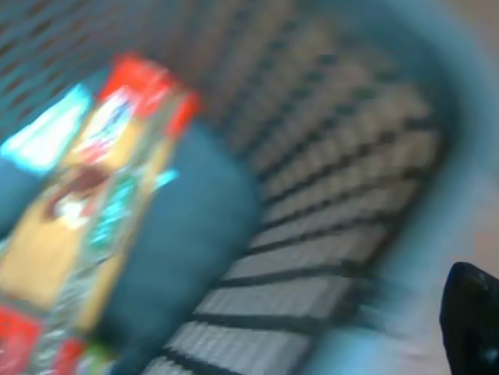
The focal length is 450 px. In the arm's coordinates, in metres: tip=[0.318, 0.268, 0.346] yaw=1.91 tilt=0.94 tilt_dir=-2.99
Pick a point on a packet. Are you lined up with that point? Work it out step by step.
Packet: pixel (96, 212)
Spot straight below the gripper: (109, 336)
Offset right in the image ≈ -0.022 m
Offset up in the image ≈ 0.096 m
Image right, in the arm's axes = (cos(yaw), sin(yaw)) = (cos(1.91), sin(1.91)) = (-0.333, 0.943)
Image up, in the arm's axes = (-sin(yaw), cos(yaw)) = (-0.943, -0.333)
Move = offset right × image right + offset up × image up = -0.022 × (-0.333, 0.943) + 0.096 × (-0.943, -0.333) = (-0.083, -0.053) m
New position = tip + move = (0.318, 0.268) + (-0.083, -0.053) = (0.235, 0.215) m
Length of the move = √((-0.083)² + (-0.053)²) = 0.098 m
Lined up (within 0.02 m)? 0.098 ≥ 0.02, so no
